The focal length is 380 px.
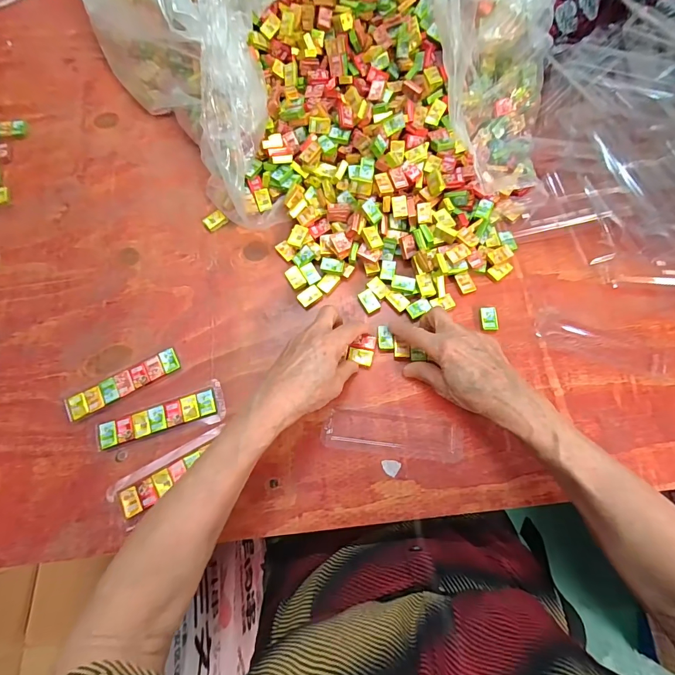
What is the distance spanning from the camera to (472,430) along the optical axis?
0.384 metres

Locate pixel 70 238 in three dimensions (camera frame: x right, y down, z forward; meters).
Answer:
(-0.333, -0.124, 0.473)

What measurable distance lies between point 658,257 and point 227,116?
497 millimetres

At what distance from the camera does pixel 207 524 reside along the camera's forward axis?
0.935 feet

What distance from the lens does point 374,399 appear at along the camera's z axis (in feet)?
1.293

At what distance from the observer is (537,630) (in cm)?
27.2

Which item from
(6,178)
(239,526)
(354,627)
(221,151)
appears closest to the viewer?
(354,627)

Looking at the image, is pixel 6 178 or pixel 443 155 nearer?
pixel 443 155

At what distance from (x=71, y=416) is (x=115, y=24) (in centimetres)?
51.2

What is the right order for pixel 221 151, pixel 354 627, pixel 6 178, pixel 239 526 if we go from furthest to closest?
pixel 6 178, pixel 221 151, pixel 239 526, pixel 354 627

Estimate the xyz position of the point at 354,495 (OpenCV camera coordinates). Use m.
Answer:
(0.016, 0.154, 0.368)

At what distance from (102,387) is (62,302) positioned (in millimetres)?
126

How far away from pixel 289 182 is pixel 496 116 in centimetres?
27.0

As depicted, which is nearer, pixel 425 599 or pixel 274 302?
pixel 425 599

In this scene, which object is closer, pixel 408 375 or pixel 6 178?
pixel 408 375

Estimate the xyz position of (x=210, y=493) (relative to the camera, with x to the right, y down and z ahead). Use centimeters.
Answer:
(-9.6, 11.8, 28.6)

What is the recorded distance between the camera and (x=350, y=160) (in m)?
0.449

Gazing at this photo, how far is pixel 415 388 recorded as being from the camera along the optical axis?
399mm

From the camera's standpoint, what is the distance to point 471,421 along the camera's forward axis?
0.387 meters

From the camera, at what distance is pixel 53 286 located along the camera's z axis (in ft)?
1.478

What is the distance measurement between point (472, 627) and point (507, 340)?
0.263 m

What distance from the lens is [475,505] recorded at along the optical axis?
36.4 cm

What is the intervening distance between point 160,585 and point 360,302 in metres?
0.305
